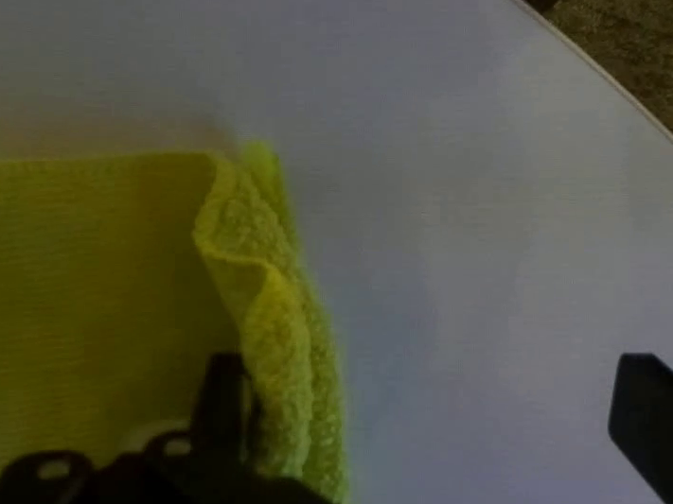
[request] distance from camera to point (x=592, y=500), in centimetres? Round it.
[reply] ~22 centimetres
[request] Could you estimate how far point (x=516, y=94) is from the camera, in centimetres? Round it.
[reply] ~19 centimetres
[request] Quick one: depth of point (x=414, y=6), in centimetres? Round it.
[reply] ~18 centimetres
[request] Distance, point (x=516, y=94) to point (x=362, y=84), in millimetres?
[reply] ~44 millimetres
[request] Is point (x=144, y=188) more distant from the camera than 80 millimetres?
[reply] Yes
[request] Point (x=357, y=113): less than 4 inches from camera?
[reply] No
